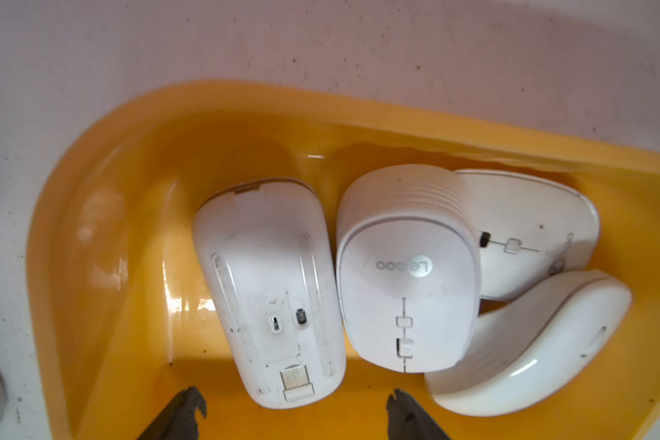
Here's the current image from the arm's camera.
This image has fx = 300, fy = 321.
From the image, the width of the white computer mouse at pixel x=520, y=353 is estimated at 4.7 centimeters.
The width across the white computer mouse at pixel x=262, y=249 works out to 5.0 centimeters.
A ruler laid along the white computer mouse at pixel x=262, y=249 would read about 10.0 centimeters.
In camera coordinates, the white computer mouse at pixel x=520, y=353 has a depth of 13.8 centimeters.
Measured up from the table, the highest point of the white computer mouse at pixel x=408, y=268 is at 4.2 centimeters.
